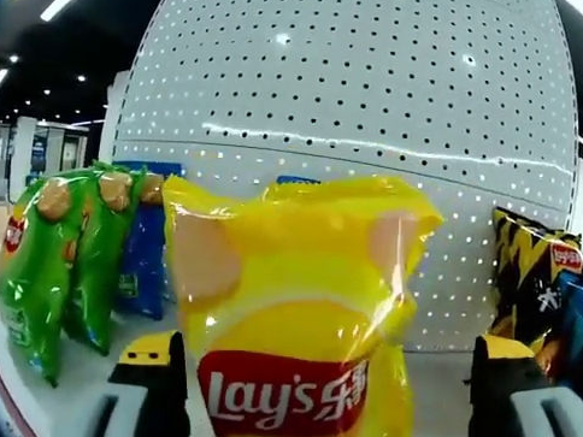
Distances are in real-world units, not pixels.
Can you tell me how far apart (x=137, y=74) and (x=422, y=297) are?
50.9cm

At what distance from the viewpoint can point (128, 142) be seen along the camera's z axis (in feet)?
1.013

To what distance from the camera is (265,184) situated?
0.896 feet

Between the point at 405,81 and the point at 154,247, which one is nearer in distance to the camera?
the point at 405,81

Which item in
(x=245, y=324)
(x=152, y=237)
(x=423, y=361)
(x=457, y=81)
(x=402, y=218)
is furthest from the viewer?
(x=152, y=237)

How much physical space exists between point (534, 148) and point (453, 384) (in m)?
0.304

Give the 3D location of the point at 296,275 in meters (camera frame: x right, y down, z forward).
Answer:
(0.001, 0.017, 0.074)

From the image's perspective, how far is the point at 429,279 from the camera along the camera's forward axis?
253 mm

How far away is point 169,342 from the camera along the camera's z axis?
0.091 meters

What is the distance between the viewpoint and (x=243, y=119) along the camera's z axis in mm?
272

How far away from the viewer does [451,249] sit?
244mm

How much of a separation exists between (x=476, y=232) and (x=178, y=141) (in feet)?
1.239

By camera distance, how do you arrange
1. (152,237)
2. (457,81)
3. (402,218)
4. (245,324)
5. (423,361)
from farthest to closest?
1. (152,237)
2. (423,361)
3. (457,81)
4. (402,218)
5. (245,324)

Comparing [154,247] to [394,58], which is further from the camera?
[154,247]

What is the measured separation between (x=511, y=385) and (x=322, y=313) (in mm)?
68

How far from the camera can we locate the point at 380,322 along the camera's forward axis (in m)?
0.074

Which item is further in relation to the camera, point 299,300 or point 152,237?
point 152,237

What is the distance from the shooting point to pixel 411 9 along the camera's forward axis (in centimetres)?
21.0

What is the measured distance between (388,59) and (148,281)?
38.0 centimetres

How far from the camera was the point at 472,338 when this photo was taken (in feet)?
0.815

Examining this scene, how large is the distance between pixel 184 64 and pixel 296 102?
0.582 ft

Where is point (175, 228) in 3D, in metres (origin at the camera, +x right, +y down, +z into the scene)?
(-0.044, 0.004, 0.089)

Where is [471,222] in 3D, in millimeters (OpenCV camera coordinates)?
(201, 5, 234)
